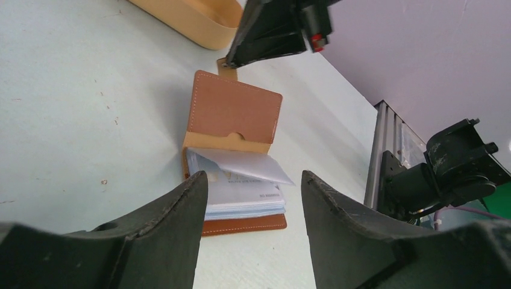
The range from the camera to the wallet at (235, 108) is 25.9 centimeters.
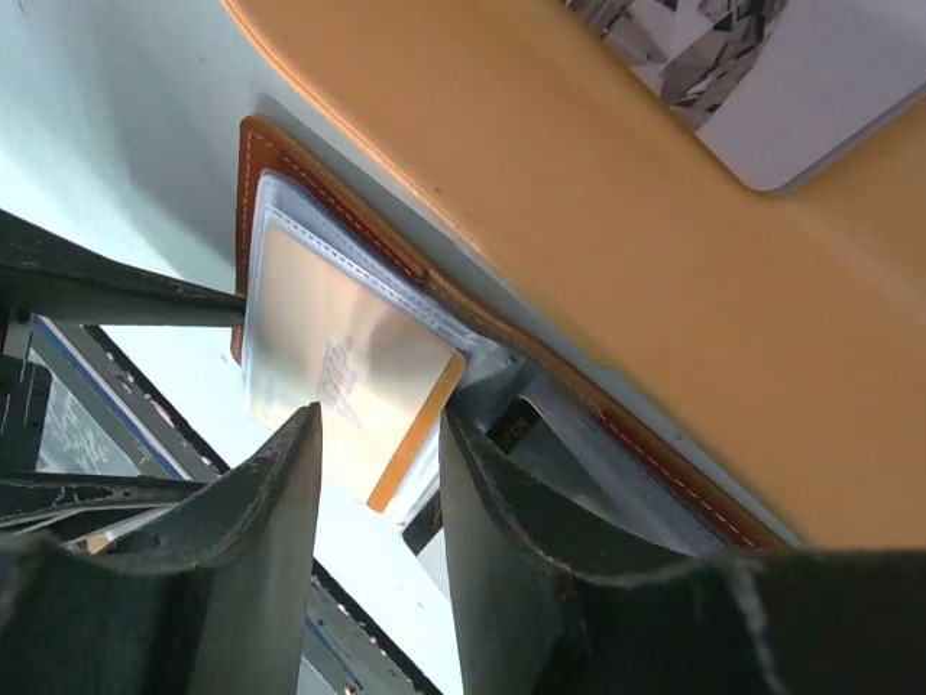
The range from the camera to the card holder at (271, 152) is 14.2 centimeters.
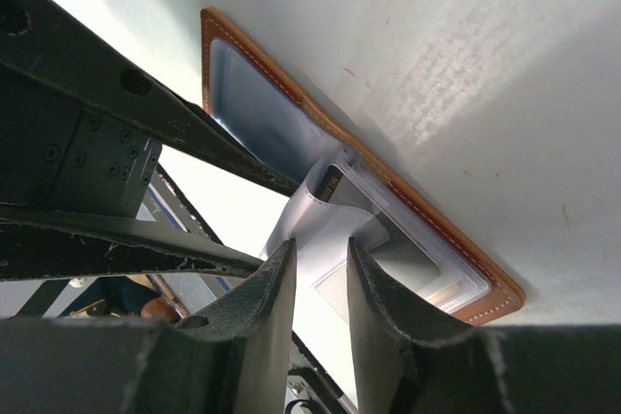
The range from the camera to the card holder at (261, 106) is 15.1 centimeters.
